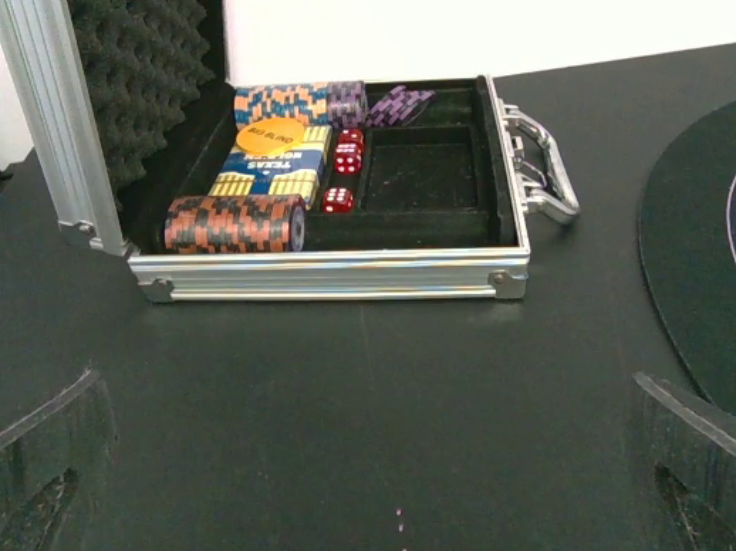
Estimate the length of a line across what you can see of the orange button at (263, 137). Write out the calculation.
Real size ≈ 4.8 cm
Edge pixels: (236, 137), (303, 137)
Size in the image = 303 - 236 = 67 px
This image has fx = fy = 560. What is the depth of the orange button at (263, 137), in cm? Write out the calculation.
Depth = focal length * real size / size in the image = 560 * 4.8 / 67 = 40.1 cm
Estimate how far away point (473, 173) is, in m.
0.357
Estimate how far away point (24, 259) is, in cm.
35.6
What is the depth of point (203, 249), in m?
0.298
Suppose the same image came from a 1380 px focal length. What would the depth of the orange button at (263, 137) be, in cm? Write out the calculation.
Depth = focal length * real size / size in the image = 1380 * 4.8 / 67 = 98.9 cm
